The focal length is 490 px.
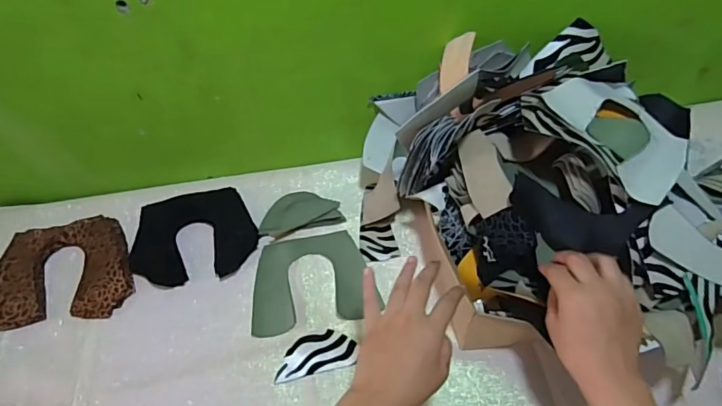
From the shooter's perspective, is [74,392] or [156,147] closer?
[74,392]

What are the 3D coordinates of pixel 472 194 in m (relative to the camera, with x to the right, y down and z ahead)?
(0.121, -0.010, 0.533)

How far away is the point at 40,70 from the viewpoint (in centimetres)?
53.6

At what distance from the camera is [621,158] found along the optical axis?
483 millimetres

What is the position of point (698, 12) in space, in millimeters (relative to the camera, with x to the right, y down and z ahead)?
(428, -241, 625)

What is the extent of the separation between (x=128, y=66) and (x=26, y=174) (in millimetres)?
237

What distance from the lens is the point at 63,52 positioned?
20.60 inches

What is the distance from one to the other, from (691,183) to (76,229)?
0.761m

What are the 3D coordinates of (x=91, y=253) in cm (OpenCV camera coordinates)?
(-35.5, 6.6, 65.1)

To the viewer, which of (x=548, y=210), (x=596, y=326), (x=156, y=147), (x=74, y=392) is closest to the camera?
(x=596, y=326)

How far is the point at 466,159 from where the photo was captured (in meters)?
0.543

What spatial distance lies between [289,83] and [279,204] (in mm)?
172

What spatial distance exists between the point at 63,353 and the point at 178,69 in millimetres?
366

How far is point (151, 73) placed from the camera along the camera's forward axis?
0.565 metres

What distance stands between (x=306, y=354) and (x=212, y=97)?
33.2cm

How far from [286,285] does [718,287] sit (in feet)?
1.544

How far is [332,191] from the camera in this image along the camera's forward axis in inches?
27.95

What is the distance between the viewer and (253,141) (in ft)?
2.223

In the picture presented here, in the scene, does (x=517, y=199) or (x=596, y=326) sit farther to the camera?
(x=517, y=199)

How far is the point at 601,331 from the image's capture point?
410 millimetres

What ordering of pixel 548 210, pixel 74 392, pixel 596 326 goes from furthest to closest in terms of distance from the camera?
pixel 74 392 > pixel 548 210 > pixel 596 326

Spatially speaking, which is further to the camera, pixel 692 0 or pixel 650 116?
pixel 692 0

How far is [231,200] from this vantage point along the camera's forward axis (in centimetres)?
68.2
